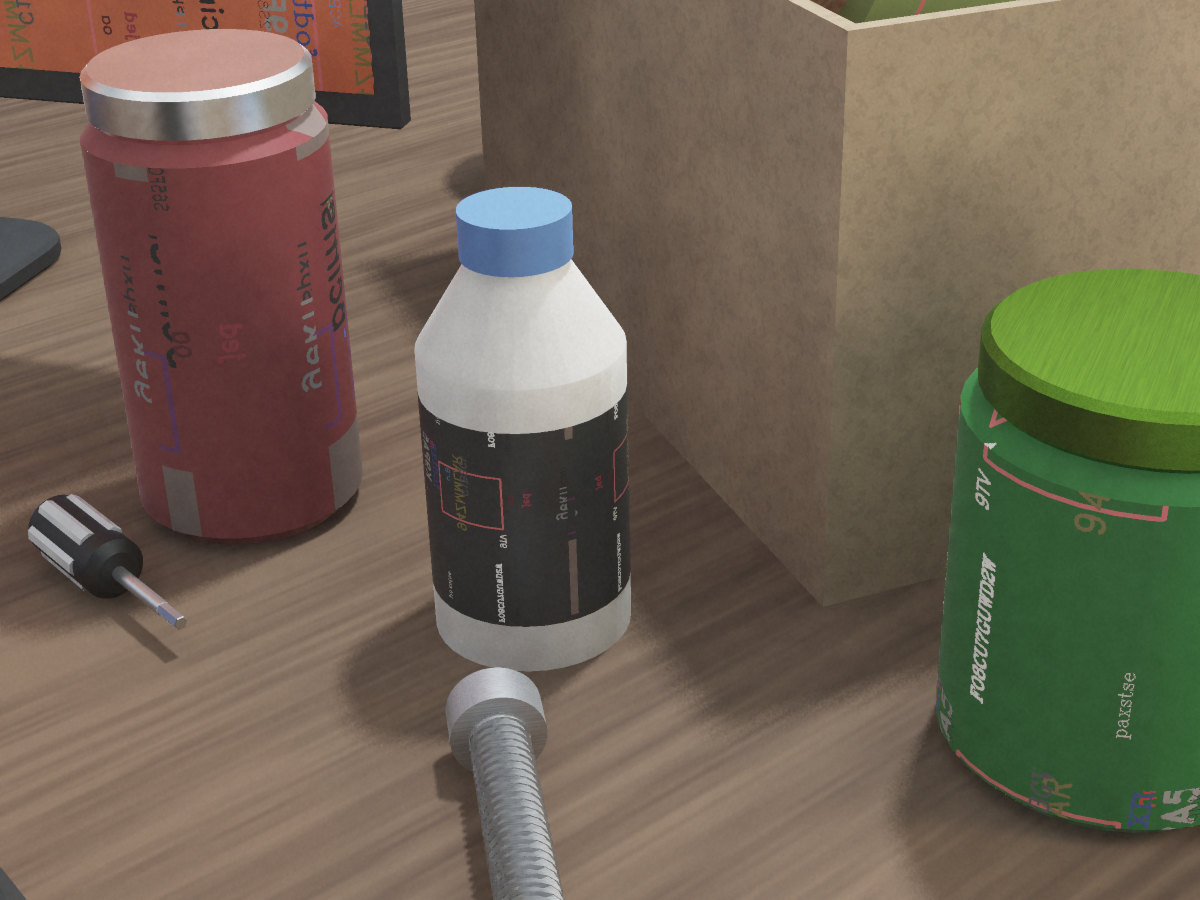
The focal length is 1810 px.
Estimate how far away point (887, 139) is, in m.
0.464
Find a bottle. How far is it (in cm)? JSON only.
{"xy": [525, 443], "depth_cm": 46.9}
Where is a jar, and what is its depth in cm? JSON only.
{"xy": [223, 280], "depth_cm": 51.7}
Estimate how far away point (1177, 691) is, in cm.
41.2
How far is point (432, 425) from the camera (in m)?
0.480
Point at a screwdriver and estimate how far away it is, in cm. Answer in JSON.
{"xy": [93, 552], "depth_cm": 52.9}
